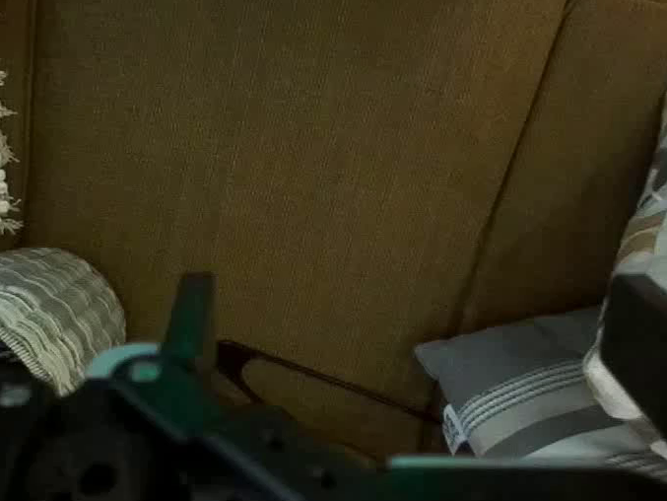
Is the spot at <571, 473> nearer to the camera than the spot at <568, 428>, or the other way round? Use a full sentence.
Depth-wise, of the spot at <568, 428> and the spot at <571, 473>, the nearer is the spot at <571, 473>.
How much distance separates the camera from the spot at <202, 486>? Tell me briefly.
The spot at <202, 486> is at a depth of 9 cm.
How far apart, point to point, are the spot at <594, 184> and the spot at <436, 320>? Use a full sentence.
The distance from the spot at <594, 184> to the spot at <436, 320> is 22 cm.
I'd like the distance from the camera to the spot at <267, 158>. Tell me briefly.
The spot at <267, 158> sits 77 cm from the camera.
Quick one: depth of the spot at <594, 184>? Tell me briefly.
The spot at <594, 184> is at a depth of 79 cm.
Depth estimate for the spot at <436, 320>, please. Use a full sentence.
In this image, the depth of the spot at <436, 320> is roughly 83 cm.
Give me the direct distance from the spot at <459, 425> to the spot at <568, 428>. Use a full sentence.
The distance of the spot at <459, 425> from the spot at <568, 428> is about 11 cm.
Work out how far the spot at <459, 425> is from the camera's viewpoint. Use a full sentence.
Relative to the camera, the spot at <459, 425> sits at a depth of 76 cm.
